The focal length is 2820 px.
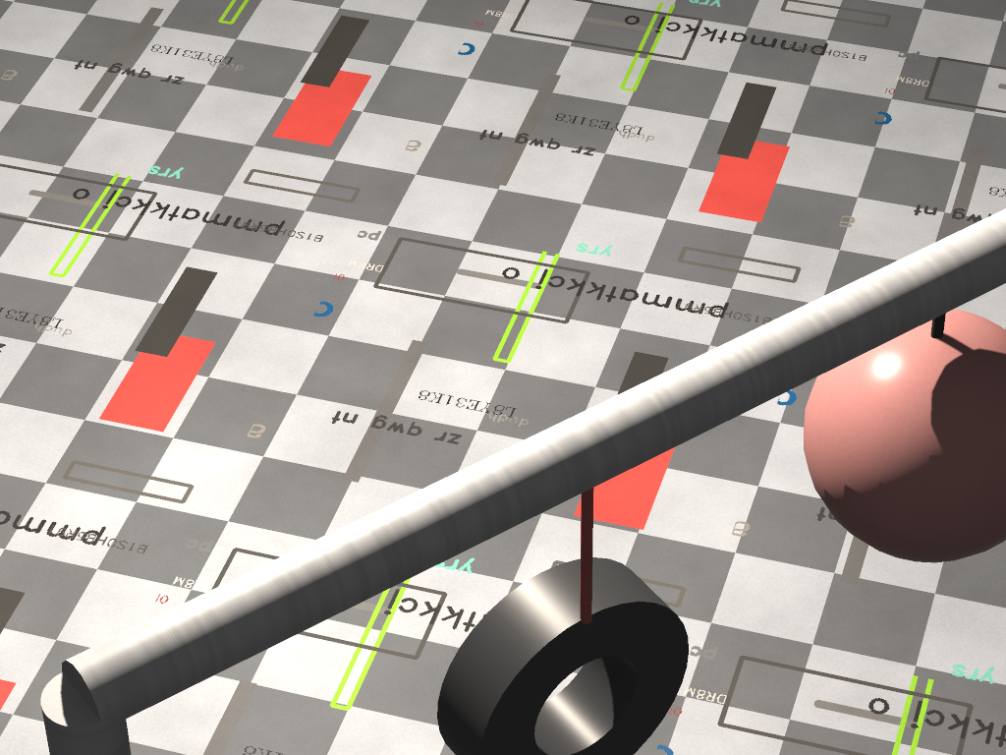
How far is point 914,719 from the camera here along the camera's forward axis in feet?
2.95

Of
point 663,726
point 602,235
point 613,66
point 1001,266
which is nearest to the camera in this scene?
point 1001,266

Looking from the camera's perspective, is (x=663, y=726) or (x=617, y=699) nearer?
(x=617, y=699)

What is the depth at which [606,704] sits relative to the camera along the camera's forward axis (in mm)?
732

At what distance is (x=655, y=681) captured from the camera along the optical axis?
729 millimetres

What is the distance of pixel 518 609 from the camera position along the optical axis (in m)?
0.70

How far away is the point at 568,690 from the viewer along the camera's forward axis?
2.427 feet

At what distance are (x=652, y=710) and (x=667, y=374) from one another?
0.11 meters

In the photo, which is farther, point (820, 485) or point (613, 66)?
point (613, 66)

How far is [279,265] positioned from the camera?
1076 mm

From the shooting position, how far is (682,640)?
0.72 m

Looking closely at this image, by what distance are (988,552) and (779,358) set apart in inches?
12.09

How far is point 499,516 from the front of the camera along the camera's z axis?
63.8 cm

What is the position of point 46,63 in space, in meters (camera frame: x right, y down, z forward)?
(-0.191, -0.131, 1.179)

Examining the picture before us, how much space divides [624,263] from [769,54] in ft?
0.50

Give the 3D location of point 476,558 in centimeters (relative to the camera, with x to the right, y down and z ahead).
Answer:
(-0.9, 6.1, 95.6)

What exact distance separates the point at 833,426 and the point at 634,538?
0.819ft
